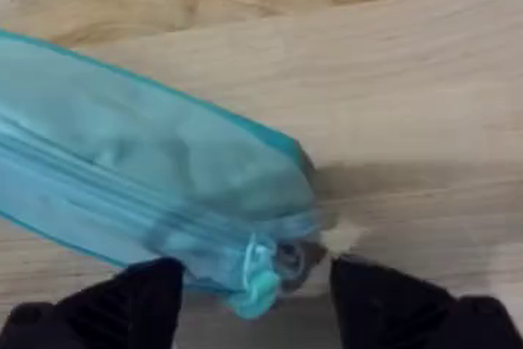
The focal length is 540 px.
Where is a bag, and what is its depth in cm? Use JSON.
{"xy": [123, 167], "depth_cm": 18.6}
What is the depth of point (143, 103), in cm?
20.2
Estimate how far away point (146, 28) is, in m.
0.267
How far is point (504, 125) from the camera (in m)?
0.243
